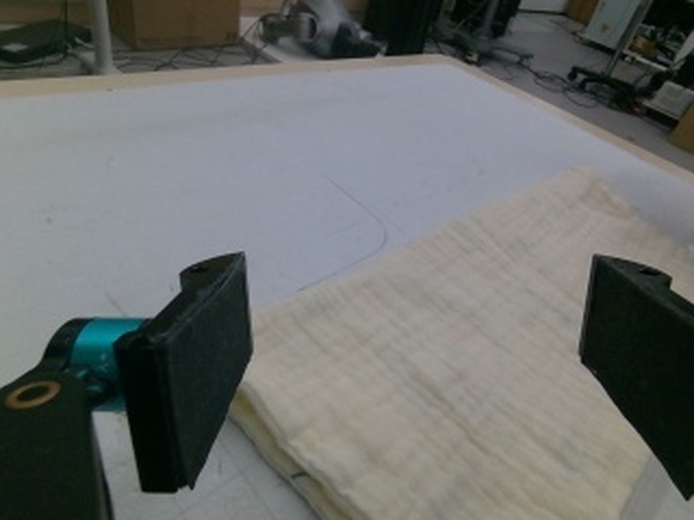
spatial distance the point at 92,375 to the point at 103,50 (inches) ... 77
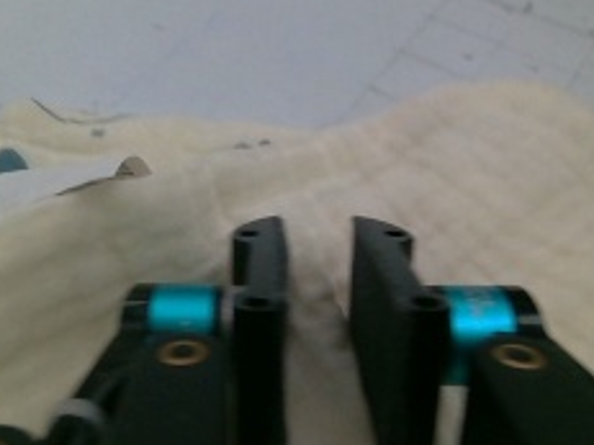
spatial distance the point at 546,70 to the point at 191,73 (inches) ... 4
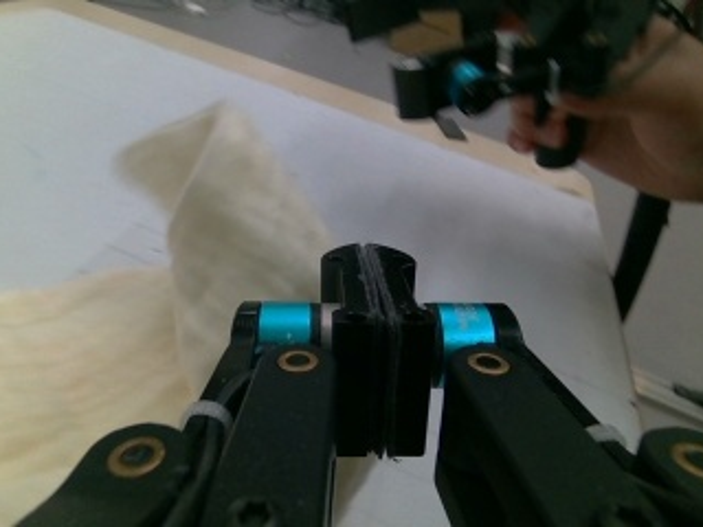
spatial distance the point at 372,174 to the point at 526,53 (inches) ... 6
